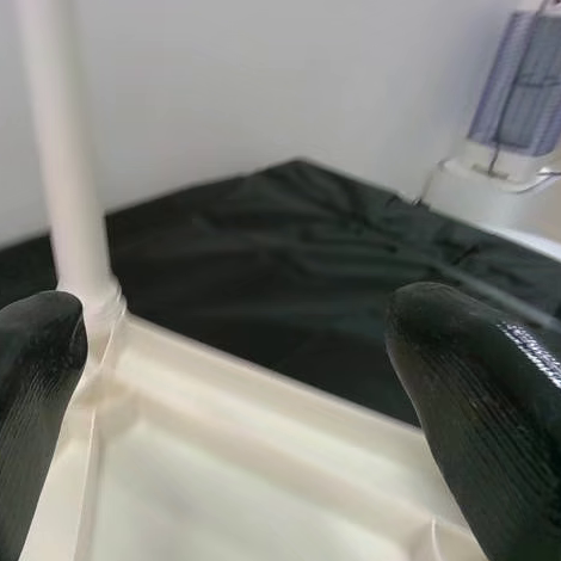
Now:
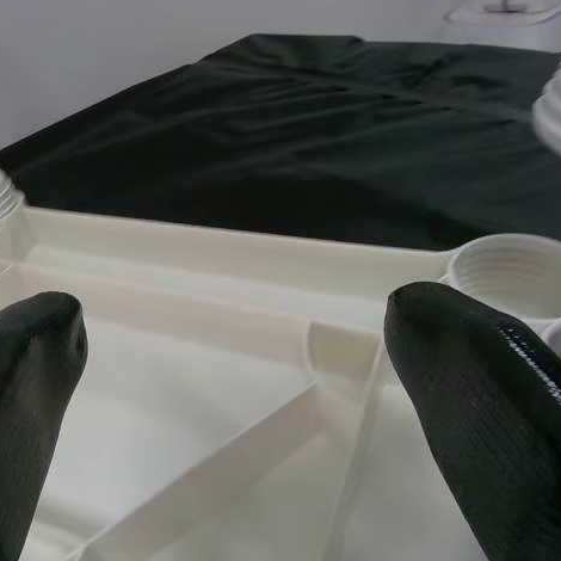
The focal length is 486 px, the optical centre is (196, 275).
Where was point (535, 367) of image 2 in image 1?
on the gripper
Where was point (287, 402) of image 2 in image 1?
out of view
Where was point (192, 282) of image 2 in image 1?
[310, 440]
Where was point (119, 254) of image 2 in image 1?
[234, 394]
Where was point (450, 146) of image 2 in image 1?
hidden
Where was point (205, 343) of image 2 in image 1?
[340, 515]
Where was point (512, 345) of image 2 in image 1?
on the gripper
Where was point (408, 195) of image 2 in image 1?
hidden
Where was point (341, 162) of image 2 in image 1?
hidden
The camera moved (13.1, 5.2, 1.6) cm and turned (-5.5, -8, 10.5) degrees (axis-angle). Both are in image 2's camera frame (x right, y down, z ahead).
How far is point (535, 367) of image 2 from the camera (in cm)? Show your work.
Same point in image 1: it moves with the camera, so can't triangulate
Estimated depth ≈ 6.4 cm
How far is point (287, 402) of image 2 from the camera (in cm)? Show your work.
Same point in image 1: out of view, so can't triangulate
Estimated depth ≈ 20.2 cm
